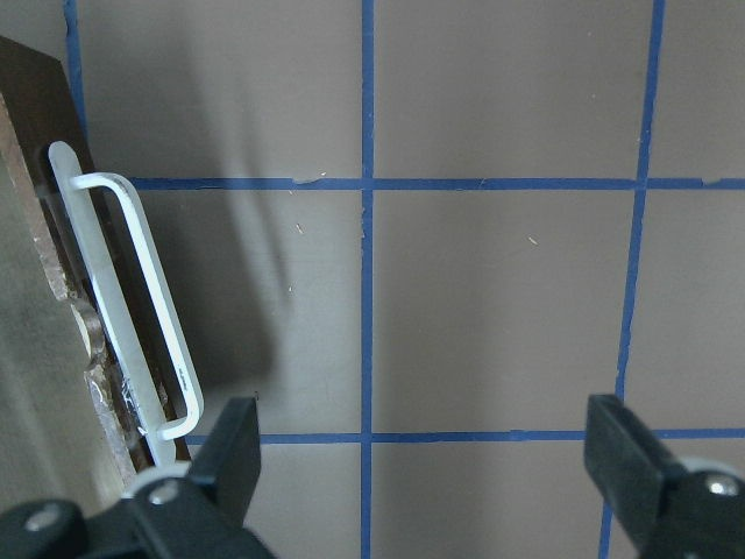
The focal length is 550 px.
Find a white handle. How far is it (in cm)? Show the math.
Position in the image: (73, 183)
Edges: (93, 174), (180, 436)
Apparent span = √((180 - 93)² + (436 - 174)²) = 276 px
Real span ≈ 16.4 cm
Depth = focal length · real span / apparent span = 550 · 16.4 / 276 = 32.7 cm
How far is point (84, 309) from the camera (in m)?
0.305
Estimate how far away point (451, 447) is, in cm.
51.6
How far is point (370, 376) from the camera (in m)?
0.499
